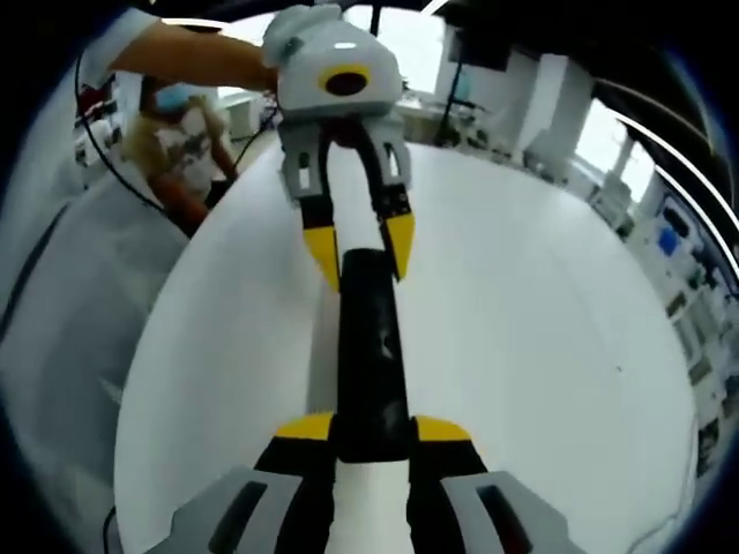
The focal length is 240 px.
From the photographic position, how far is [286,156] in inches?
5.56

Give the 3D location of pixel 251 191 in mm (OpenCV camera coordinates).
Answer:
(-201, -177, 350)

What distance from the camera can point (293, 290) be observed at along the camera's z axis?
230 millimetres

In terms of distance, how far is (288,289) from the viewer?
0.229 meters

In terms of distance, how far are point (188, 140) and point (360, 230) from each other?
851 millimetres

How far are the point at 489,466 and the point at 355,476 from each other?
0.105 metres

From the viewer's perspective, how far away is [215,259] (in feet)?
0.807

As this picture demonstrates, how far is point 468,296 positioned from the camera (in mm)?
248

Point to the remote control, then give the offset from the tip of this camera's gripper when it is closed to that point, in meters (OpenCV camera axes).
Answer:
(370, 346), offset (-0.011, -0.029, -0.002)

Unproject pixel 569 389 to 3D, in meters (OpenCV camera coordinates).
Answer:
(0.214, 0.101, 0.183)

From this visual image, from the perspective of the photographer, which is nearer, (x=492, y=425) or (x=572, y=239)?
(x=492, y=425)

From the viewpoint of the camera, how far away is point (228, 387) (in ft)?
0.532

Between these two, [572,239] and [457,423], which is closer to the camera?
[457,423]

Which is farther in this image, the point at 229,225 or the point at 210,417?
the point at 229,225

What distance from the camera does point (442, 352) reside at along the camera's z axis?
0.204 m

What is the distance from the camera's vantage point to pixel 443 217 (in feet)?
1.120

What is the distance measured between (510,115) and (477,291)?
3.362m

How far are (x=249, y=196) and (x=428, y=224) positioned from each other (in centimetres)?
28.3
